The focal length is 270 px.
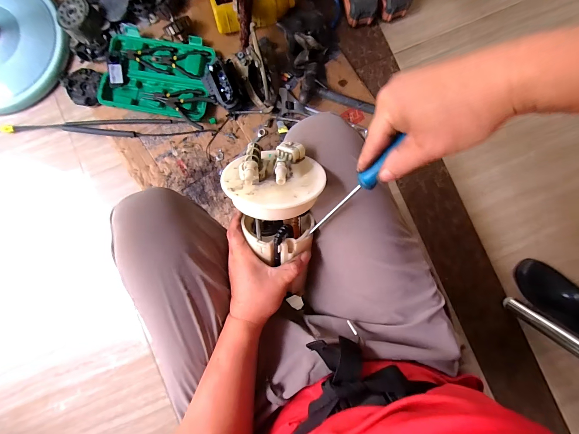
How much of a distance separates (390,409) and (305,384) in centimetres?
9.6

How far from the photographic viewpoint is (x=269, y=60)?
76.7cm

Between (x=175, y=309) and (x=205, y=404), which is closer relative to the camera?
(x=205, y=404)

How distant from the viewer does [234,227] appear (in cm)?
35.3

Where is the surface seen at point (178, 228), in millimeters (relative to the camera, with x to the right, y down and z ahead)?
(-138, 14, 335)

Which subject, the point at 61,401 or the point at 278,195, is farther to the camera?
the point at 61,401

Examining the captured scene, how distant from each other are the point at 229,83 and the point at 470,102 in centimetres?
66.6

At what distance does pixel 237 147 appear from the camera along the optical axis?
0.78 meters

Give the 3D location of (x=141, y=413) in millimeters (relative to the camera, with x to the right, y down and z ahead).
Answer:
(-393, 522, 718)

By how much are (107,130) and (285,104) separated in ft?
1.72

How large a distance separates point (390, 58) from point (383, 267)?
0.74m

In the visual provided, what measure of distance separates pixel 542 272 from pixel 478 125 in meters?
0.80

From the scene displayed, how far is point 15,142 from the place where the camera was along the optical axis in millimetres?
881

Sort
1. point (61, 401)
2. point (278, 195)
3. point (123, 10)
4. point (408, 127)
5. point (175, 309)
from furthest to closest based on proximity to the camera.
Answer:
1. point (123, 10)
2. point (61, 401)
3. point (175, 309)
4. point (278, 195)
5. point (408, 127)

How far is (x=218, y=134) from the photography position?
77.7 centimetres

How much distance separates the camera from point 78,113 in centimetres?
79.1

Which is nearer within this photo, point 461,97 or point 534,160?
point 461,97

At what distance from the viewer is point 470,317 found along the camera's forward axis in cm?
75.4

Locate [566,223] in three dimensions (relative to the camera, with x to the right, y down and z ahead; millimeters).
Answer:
(794, 20, 776)

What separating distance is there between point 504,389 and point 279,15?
4.003ft

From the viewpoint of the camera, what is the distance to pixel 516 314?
0.76 meters

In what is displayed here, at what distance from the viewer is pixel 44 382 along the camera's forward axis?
687 mm

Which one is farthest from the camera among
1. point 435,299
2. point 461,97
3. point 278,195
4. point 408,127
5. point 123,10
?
point 123,10
